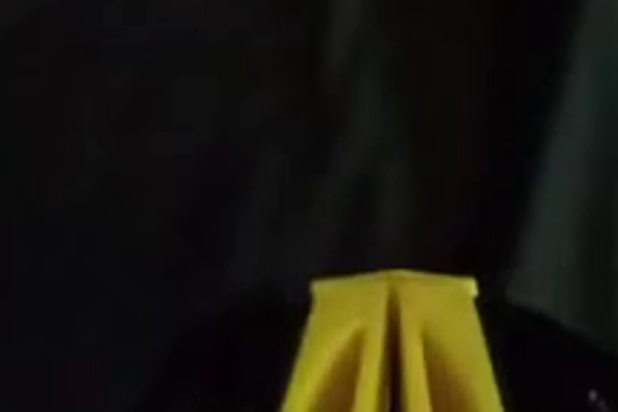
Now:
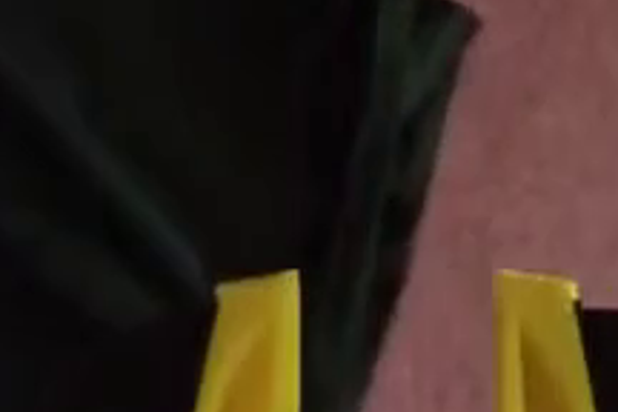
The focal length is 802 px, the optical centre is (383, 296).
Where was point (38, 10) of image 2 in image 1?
out of view
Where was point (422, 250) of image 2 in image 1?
out of view
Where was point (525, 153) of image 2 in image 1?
out of view
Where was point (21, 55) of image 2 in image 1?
out of view
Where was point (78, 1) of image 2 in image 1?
out of view
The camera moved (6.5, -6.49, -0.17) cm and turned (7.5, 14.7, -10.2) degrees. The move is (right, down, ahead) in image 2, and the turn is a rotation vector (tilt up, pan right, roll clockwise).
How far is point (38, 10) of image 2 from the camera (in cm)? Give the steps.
In image 1: out of view, so can't triangulate
Depth ≈ 26.2 cm
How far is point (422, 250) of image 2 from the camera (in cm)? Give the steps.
In image 1: out of view, so can't triangulate
Depth ≈ 28.1 cm
